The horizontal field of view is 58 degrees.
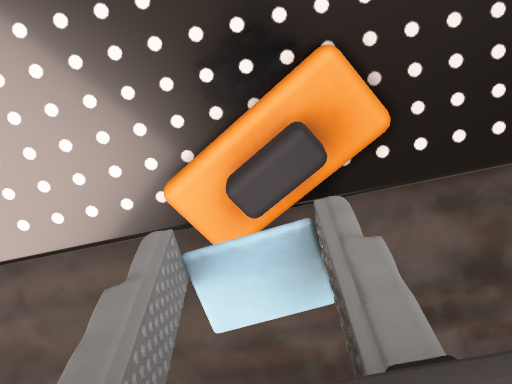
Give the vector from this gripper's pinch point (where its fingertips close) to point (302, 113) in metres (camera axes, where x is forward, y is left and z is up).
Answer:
(0.096, -0.027, 0.058)

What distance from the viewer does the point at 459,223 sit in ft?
1.016

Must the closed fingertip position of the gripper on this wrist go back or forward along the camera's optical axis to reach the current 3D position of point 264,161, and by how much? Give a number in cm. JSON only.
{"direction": "forward", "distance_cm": 8.3}

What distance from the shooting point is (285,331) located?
0.344m

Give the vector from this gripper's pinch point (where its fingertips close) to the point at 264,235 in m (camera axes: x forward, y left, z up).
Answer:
(-0.004, -0.005, 0.002)

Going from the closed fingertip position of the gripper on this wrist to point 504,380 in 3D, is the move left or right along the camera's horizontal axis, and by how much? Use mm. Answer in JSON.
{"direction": "right", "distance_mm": 33}

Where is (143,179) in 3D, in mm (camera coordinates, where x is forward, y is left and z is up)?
(282, 69, 8)

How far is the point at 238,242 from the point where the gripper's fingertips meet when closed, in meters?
0.005

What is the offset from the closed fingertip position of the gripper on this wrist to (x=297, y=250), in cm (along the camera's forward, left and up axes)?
(-0.3, -1.6, -0.3)

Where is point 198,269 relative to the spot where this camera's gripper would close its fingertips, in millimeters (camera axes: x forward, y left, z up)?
(0, 17, -10)

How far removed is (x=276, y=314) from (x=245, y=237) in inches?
1.23

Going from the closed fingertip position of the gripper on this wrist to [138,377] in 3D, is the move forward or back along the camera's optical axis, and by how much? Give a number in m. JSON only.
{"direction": "back", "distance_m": 0.055}

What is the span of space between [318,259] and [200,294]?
41 millimetres

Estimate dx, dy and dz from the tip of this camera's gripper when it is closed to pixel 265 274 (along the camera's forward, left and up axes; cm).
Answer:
(0.1, -0.5, -1.1)

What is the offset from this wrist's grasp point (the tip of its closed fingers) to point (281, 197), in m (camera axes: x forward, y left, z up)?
(0.091, -0.016, 0.013)

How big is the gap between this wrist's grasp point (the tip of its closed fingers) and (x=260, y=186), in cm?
8.9

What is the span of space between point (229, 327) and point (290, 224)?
44 millimetres

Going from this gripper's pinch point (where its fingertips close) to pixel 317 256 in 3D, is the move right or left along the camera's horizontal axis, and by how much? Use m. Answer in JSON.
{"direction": "right", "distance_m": 0.022}

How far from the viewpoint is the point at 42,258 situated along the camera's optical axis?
31.7cm

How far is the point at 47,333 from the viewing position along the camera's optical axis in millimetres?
343
